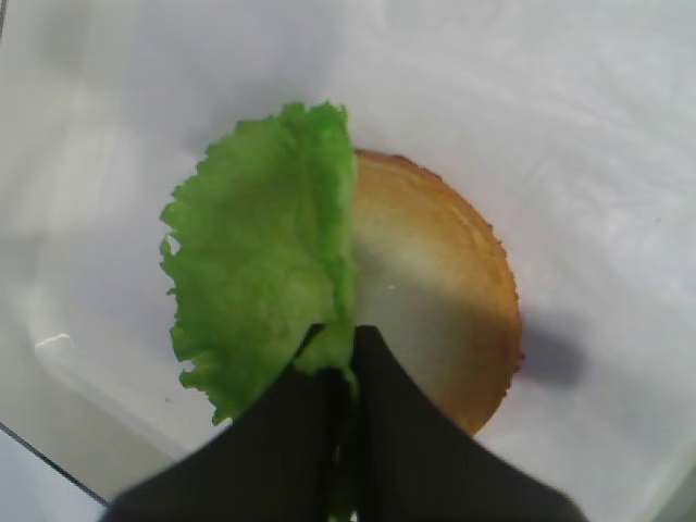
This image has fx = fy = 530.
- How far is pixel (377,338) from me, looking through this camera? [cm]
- 11.0 centimetres.
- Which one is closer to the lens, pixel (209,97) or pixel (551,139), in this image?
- Pixel (551,139).
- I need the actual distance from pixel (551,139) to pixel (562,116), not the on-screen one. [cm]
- 0.6 centimetres.
